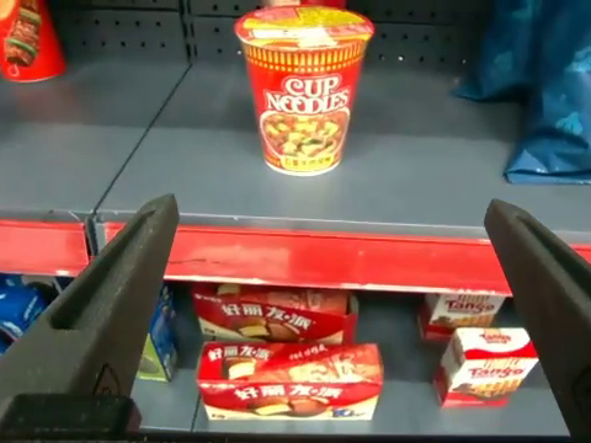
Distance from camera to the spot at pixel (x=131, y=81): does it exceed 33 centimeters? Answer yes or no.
yes
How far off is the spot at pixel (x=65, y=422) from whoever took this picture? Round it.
6 centimeters
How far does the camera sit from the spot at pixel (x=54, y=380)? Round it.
6 centimeters
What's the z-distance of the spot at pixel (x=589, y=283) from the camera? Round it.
9 centimeters
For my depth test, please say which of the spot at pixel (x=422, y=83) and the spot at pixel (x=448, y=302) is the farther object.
the spot at pixel (x=448, y=302)
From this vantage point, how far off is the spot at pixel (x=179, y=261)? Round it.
29 centimeters
